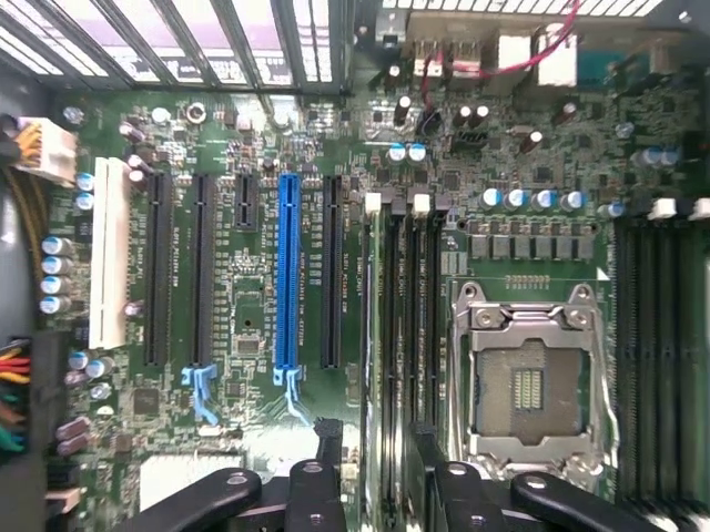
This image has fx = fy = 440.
In this photo, does the surface at <365, 155> lie less than 40 centimeters from the point the shot was taken from? Yes or no? Answer: Yes.
What's the camera's distance to the surface at <252, 74>, in cm? Just the number. Answer: 19.8
Distance of the surface at <637, 147> from camera < 10 centimeters? Yes or no? Answer: No.
I want to know how far the surface at <94, 191> is from the camera. Report lengths in cm. Just the number. Answer: 20.2
How far back from the lens is the surface at <575, 302>, in cm? Just the number. Answer: 21.3
How far away from the viewer does the surface at <315, 72> sit, in cm? Just the number. Answer: 19.3
What distance is the surface at <399, 329> from the camera at, in cm? Just the number. Answer: 20.9
